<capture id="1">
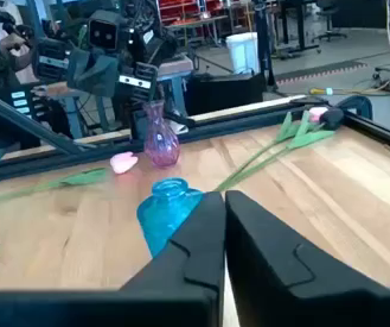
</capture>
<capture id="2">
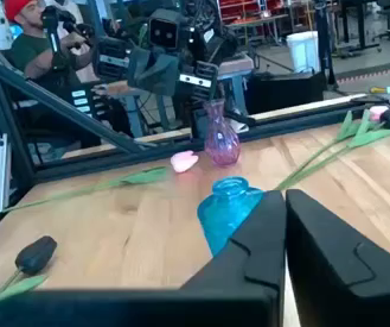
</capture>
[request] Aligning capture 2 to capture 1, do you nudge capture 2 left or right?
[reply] Left.
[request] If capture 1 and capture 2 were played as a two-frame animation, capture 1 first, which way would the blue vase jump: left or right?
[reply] Right.
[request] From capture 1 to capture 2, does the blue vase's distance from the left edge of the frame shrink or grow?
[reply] Grow.
